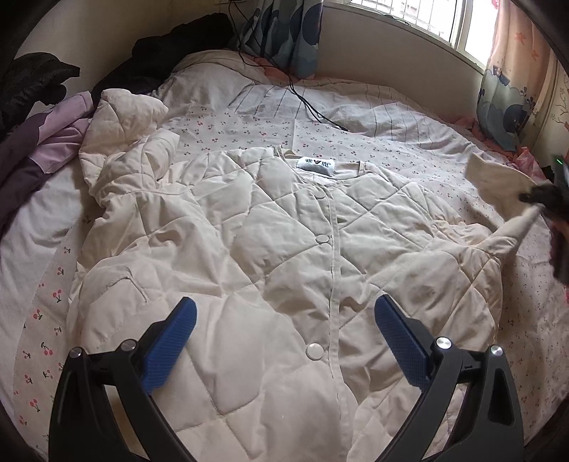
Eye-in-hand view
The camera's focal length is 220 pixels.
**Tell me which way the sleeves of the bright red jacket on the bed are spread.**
The jacket on the bed is cream rather than bright red, and its sleeves are spread out to the left and right.

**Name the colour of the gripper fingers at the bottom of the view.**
Black

**distance the spot at [310, 151] and the spot at [343, 318]
Report lengths in millimetres.**
Around 360 millimetres, point to point.

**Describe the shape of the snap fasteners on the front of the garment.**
They are small and round.

**Which is closer to the camera if you compare the spot at [356, 106] and the cream quilted jacket at [285, 256]?**
Pretty sure it's the cream quilted jacket.

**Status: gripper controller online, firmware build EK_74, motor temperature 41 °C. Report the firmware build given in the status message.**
EK_74

**Distance of the spot at [356, 106] relative to the cream quilted jacket at [285, 256] in millimetres?**
I get 602 millimetres.

